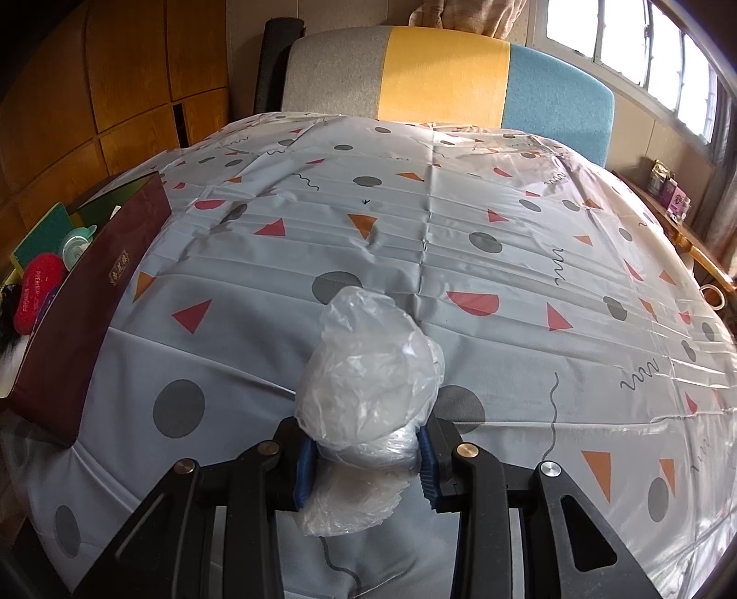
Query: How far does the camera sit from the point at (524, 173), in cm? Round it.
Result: Close to 37 cm.
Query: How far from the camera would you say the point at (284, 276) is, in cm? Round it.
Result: The depth is 18 cm.
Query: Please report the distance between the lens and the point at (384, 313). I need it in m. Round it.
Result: About 0.10 m from the camera.
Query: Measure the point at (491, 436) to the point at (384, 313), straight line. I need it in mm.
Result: Around 82 mm.
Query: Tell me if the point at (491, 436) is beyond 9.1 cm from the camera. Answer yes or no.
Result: yes
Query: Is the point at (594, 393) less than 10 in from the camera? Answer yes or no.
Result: yes
